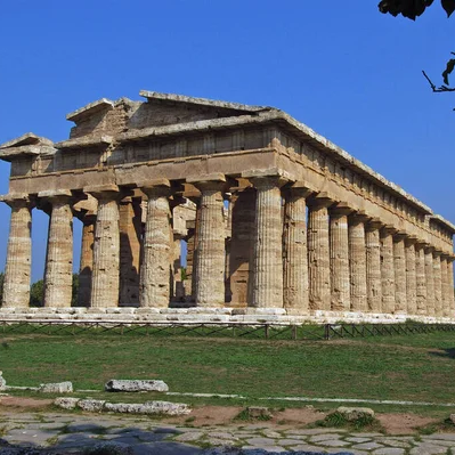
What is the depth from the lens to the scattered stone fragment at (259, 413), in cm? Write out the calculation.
Edge pixels: (246, 411), (271, 414)
Actual size across the view ≈ 37.9 cm
Size in pixels = √((271 − 246)² + (414 − 411)²) = 25 px
Focal length ≈ 650 px
Distance from the camera = focal length × actual size / size in pixels = 650 × 37.9 / 25 = 985.4 cm
